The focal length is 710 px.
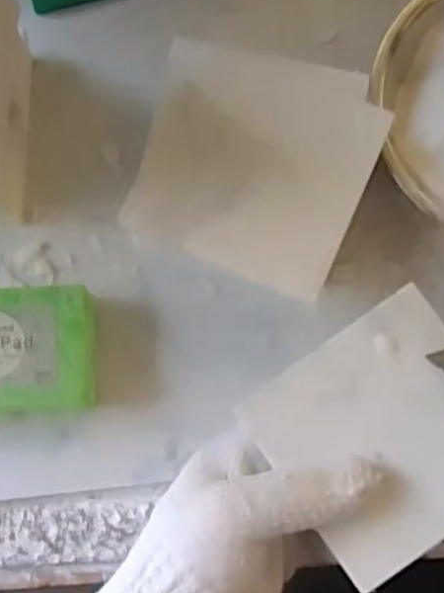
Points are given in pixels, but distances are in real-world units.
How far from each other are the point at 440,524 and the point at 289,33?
0.276 m

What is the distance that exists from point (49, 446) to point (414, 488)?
182 millimetres

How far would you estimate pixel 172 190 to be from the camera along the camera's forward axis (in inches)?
13.33

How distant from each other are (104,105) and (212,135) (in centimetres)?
9.1

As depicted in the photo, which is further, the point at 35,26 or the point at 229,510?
the point at 35,26

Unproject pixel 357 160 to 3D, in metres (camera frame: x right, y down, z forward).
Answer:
(0.064, -0.064, 0.346)

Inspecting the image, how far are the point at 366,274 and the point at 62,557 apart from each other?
8.60 inches

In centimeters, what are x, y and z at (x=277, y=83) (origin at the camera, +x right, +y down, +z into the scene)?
(2.7, -10.2, 35.4)

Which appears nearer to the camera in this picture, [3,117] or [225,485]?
[225,485]

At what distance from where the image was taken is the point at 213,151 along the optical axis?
13.55 inches

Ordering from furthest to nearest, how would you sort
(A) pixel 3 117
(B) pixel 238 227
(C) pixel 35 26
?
(C) pixel 35 26 > (A) pixel 3 117 > (B) pixel 238 227

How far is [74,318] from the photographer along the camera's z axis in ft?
1.142

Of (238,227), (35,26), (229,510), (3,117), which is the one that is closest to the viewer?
(229,510)

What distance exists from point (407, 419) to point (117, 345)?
0.501 ft

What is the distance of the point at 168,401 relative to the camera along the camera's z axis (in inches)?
14.52

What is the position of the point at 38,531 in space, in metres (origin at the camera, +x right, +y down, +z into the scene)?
(-0.096, 0.122, 0.359)

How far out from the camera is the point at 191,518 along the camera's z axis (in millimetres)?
291

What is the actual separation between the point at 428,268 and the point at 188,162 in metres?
0.140

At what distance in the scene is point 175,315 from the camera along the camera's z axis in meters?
0.378

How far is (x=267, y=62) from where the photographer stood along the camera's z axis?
0.356m

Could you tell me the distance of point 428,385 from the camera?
31.7 cm

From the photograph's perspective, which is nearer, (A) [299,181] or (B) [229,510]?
(B) [229,510]

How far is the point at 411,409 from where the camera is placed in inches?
12.47
